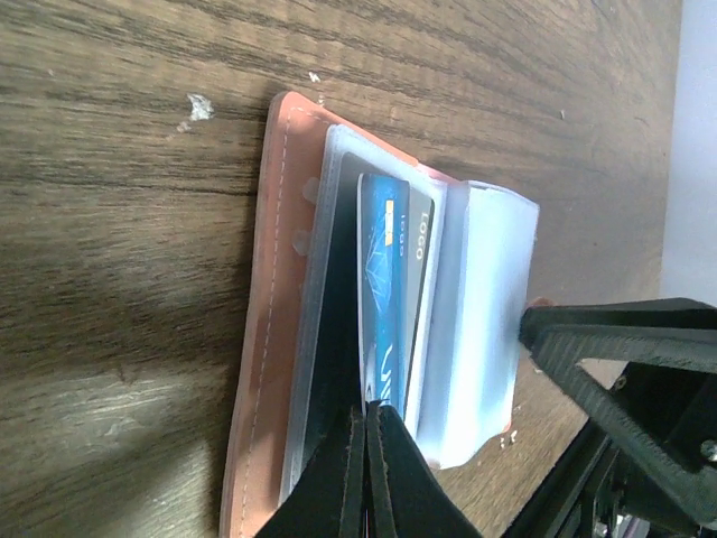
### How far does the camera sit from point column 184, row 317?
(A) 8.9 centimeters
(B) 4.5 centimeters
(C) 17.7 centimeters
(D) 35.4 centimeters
(A)

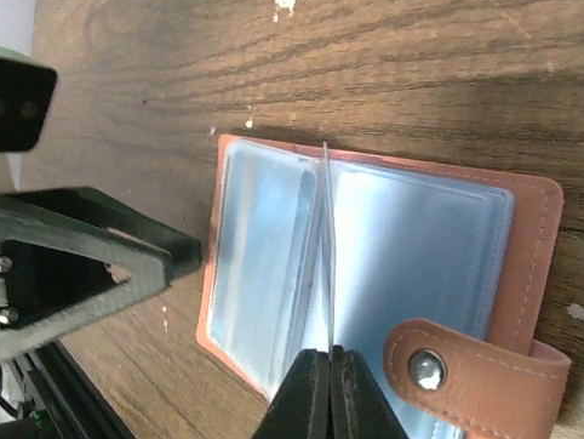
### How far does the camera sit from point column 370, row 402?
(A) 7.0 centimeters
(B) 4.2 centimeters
(A)

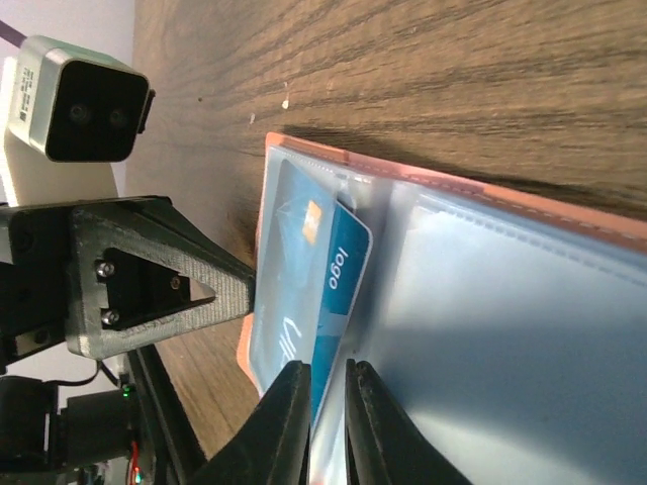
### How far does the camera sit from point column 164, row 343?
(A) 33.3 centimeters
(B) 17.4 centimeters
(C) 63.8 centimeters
(A)

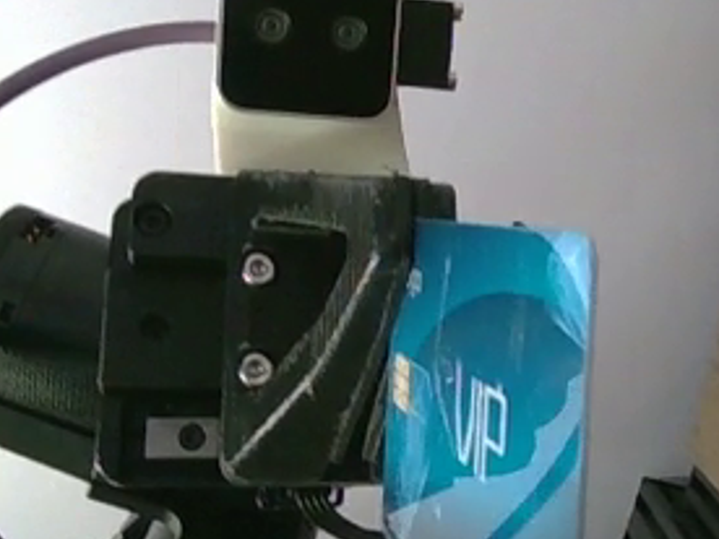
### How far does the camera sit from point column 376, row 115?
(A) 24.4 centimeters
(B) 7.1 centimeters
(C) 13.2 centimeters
(A)

